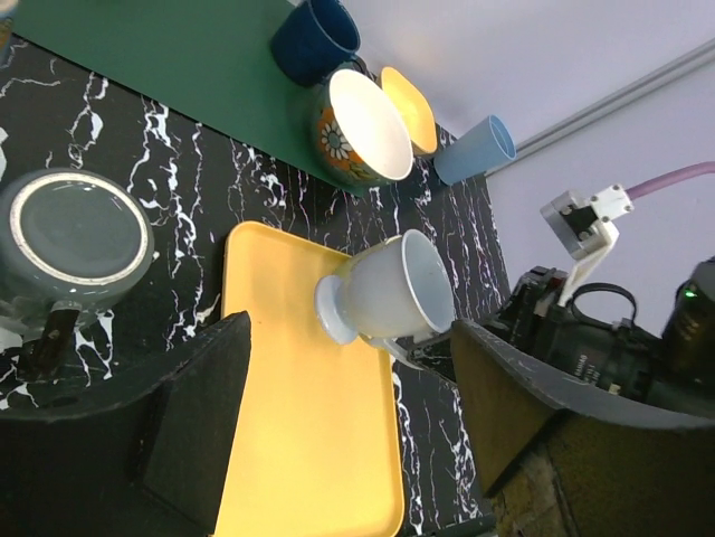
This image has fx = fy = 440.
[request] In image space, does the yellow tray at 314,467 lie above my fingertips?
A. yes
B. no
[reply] B
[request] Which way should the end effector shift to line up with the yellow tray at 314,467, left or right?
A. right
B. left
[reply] B
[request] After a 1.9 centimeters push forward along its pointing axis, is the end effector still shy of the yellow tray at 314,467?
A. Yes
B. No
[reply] A
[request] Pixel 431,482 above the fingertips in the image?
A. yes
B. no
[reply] B
